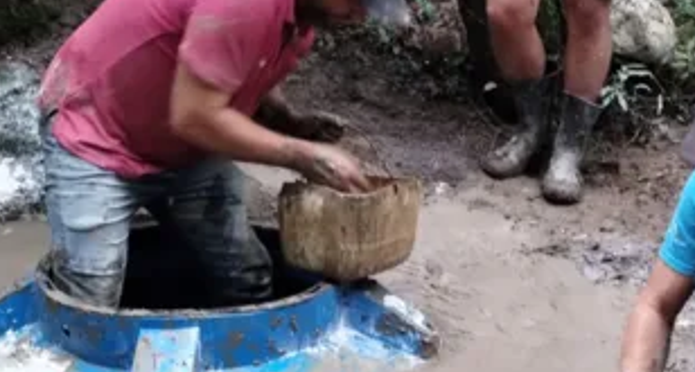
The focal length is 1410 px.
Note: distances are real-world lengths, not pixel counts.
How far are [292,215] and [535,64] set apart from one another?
1626 mm

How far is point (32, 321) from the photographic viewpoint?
12.2 ft

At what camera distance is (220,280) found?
13.3 feet

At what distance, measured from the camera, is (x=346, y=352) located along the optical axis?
145 inches

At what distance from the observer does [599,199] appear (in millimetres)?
4942

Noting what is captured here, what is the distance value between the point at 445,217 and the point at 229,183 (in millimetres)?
1076

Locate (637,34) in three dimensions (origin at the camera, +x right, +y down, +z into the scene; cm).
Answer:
(112, -58, 544)

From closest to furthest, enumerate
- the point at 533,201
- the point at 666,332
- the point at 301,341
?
the point at 666,332
the point at 301,341
the point at 533,201

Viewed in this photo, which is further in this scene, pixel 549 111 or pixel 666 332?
pixel 549 111

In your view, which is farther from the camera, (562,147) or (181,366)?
(562,147)

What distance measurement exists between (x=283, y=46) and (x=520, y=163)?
170cm

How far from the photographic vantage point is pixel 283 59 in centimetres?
365

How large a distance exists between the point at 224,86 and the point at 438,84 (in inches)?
93.8

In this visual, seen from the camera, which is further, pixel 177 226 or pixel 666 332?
pixel 177 226

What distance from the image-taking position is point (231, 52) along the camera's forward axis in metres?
3.41

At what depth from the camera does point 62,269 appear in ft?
12.3

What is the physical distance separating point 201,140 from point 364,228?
0.47 m

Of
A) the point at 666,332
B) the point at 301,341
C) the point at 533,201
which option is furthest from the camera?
the point at 533,201

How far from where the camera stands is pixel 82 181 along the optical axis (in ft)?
12.0

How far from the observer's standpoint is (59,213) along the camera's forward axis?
3699mm

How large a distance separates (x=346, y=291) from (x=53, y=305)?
29.9 inches

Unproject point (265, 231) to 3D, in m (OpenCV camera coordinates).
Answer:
(-0.25, 0.14, 4.24)

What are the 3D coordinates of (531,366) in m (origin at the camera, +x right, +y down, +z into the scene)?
(0.50, 0.49, 3.81)
